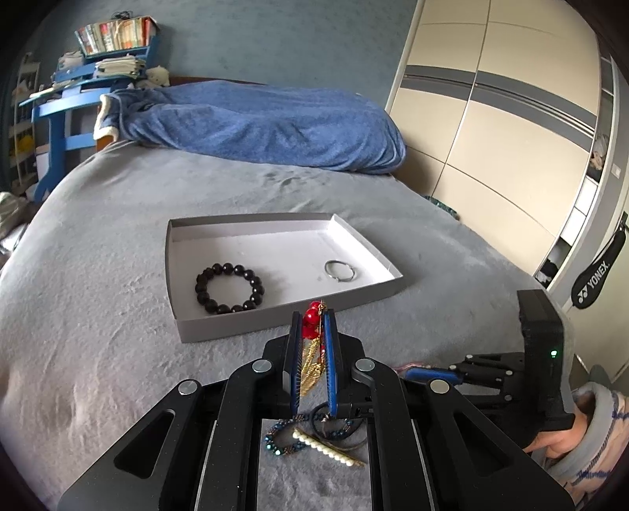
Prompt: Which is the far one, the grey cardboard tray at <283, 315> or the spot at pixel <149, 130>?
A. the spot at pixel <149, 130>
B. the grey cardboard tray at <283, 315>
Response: A

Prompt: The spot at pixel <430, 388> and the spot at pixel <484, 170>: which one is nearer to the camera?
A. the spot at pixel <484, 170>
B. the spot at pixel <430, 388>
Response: B

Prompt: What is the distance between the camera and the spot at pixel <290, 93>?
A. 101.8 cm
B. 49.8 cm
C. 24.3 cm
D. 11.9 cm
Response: A

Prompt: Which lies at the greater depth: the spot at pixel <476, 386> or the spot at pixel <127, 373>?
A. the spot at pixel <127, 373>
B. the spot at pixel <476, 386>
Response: B

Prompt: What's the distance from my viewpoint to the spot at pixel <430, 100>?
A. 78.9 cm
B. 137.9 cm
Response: B

